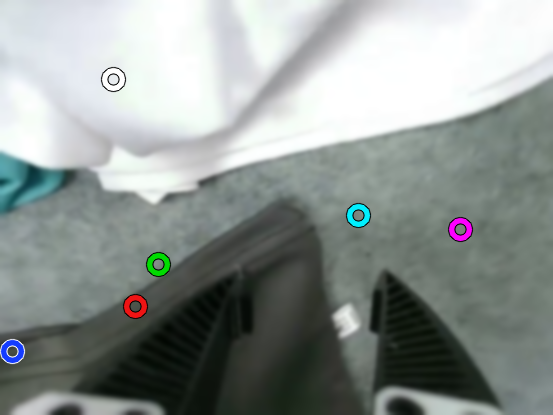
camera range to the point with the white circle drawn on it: 0.110 m.
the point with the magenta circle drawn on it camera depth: 0.204 m.
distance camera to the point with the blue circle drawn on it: 0.201 m.
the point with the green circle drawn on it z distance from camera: 0.197 m.
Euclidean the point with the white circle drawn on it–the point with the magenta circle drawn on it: 0.167 m.
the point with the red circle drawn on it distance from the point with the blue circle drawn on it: 0.068 m.
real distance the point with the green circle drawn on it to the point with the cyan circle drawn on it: 0.096 m.
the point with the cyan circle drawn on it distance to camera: 0.196 m.
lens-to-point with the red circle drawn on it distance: 0.191 m.
